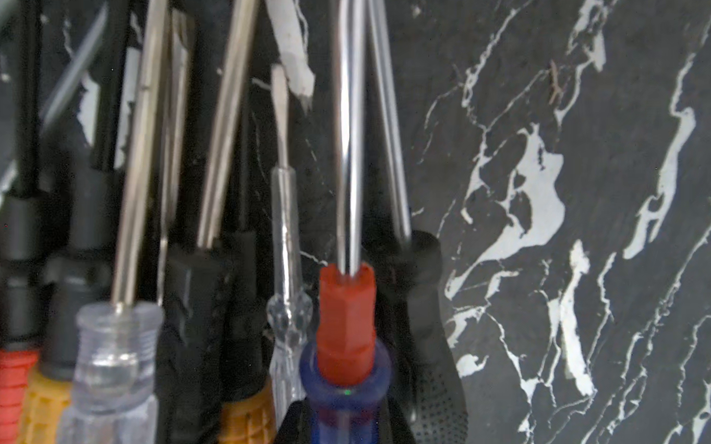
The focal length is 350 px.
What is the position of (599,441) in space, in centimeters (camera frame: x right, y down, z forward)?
(11.6, 9.8, 17.2)

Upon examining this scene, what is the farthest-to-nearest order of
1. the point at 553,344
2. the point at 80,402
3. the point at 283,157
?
the point at 553,344 > the point at 283,157 > the point at 80,402

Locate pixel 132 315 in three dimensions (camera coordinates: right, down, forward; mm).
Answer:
(-45, 18, 70)

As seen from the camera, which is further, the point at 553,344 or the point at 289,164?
the point at 553,344

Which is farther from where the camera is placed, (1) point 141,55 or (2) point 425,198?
(2) point 425,198

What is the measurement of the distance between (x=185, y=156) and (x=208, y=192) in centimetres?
1.7

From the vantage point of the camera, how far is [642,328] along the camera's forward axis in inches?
6.01

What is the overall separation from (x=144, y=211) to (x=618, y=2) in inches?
5.48

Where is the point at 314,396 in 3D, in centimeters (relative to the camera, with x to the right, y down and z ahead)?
(-0.9, 3.5, 7.5)

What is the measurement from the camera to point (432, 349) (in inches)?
4.06

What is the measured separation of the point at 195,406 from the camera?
0.079 meters

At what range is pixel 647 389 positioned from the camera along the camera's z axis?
16.7 cm

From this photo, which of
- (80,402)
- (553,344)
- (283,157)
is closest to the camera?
(80,402)

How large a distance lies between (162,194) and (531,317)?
13.1 centimetres

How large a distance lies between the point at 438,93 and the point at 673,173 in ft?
0.321

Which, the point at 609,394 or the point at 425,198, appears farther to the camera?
the point at 609,394

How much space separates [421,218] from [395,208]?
14 mm

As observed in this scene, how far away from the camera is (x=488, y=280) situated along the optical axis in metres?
0.126

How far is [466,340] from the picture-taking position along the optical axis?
0.132m

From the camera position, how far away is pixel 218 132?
7.9cm

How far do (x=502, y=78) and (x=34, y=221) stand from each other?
0.124 m

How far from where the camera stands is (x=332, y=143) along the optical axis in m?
0.098

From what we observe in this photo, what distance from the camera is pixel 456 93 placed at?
10.1 cm
